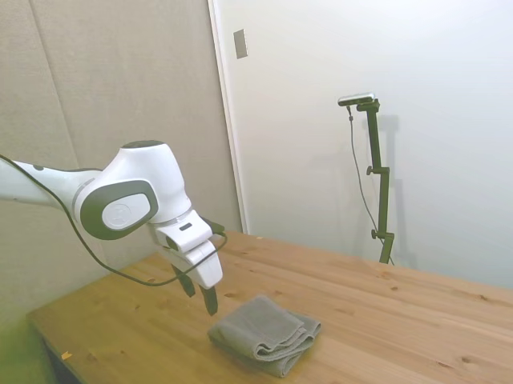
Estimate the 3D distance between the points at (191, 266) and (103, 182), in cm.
20.4
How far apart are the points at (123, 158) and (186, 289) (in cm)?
32.5
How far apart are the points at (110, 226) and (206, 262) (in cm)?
16.2
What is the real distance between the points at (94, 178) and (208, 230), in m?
0.20
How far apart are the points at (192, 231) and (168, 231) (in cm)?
4.1
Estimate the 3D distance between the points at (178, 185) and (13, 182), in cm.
23.7
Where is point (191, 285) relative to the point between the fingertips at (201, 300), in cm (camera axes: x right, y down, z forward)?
-2.7, -2.5, 2.4
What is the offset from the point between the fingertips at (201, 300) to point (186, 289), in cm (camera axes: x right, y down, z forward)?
-3.6, -1.8, 1.8
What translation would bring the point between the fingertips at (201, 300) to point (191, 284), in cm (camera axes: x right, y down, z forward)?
-2.5, -2.6, 2.5
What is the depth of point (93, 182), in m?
0.47
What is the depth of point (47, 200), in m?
0.51
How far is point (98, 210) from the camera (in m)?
0.45
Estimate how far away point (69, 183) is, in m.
0.52
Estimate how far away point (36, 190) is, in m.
0.49
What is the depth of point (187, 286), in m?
0.68
